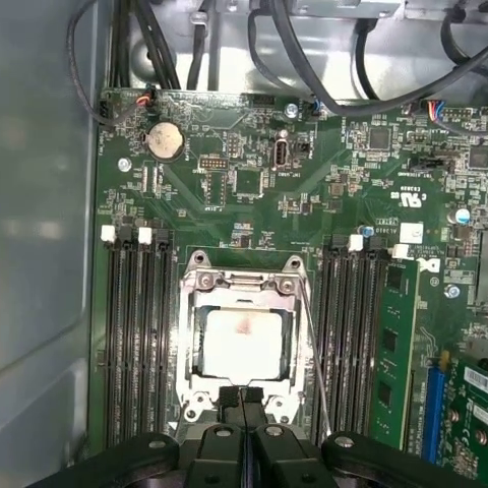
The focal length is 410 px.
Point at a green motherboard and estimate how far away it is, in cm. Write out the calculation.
Position in the image: (379, 203)
Opposite edges: (94, 271), (479, 275)
Apparent span = √((479 − 94)² + (275 − 271)²) = 385 px
Actual span ≈ 22.6 cm
Depth = focal length × actual span / apparent span = 410 × 22.6 / 385 = 24.1 cm
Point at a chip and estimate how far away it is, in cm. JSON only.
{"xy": [379, 134], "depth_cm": 23.0}
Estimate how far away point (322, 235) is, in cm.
23.5
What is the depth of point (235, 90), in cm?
24.4
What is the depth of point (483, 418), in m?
0.192
